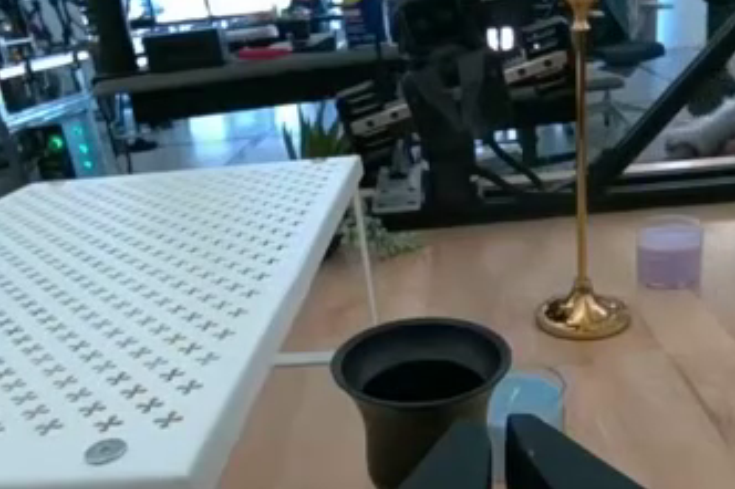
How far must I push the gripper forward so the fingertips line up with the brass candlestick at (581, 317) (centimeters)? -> 37.1 centimeters
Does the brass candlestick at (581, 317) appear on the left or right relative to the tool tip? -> right
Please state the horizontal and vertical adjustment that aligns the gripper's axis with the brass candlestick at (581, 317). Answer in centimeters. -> right 9.9 centimeters and down 11.6 centimeters
